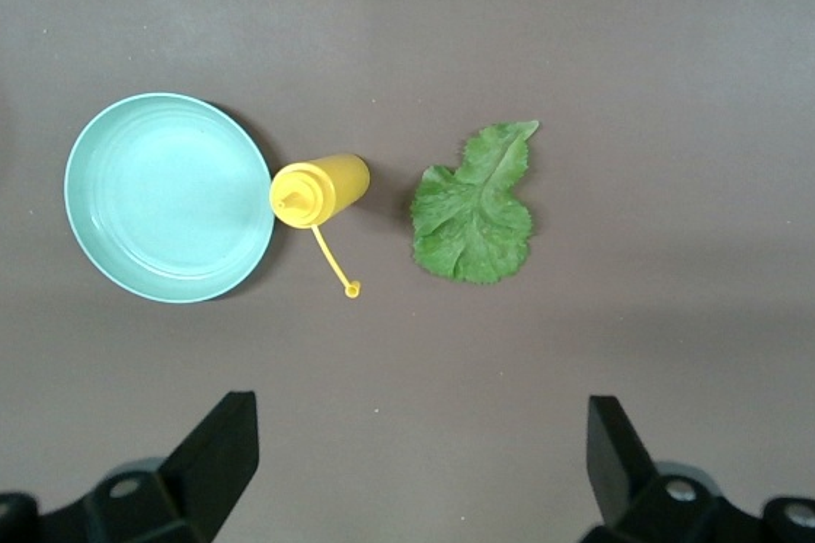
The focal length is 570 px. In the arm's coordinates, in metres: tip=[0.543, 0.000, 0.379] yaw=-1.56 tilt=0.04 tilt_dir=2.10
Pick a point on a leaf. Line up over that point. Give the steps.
Leaf: at (472, 226)
Where the gripper would land: (461, 214)
Error right in the image ≈ 0.010 m
Error up in the image ≈ -0.012 m
Image right, in the arm's axes = (cos(yaw), sin(yaw)) = (cos(-1.56), sin(-1.56)) = (0.011, -1.000)
Image up, in the arm's axes = (-sin(yaw), cos(yaw)) = (1.000, 0.011)
Move = error right · image right + error up · image up = 0.010 · (0.011, -1.000) + (-0.012) · (1.000, 0.011) = (-0.012, -0.010) m
Target = tip + move = (0.543, 0.000) + (-0.012, -0.010) = (0.531, -0.010) m
Distance to move = √((-0.012)² + (-0.010)²) = 0.016 m
Lined up already (within 0.02 m)? 0.016 < 0.02, so yes
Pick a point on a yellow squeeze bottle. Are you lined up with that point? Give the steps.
Yellow squeeze bottle: at (313, 189)
Where the gripper would land: (461, 214)
Error right in the image ≈ -0.098 m
Error up in the image ≈ 0.039 m
Image right, in the arm's axes = (cos(yaw), sin(yaw)) = (cos(-1.56), sin(-1.56)) = (0.011, -1.000)
Image up, in the arm's axes = (-sin(yaw), cos(yaw)) = (1.000, 0.011)
Move = error right · image right + error up · image up = -0.098 · (0.011, -1.000) + 0.039 · (1.000, 0.011) = (0.038, 0.098) m
Target = tip + move = (0.543, 0.000) + (0.038, 0.098) = (0.581, 0.098) m
Distance to move = √(0.038² + 0.098²) = 0.105 m
Lined up (within 0.02 m)? 0.105 ≥ 0.02, so no
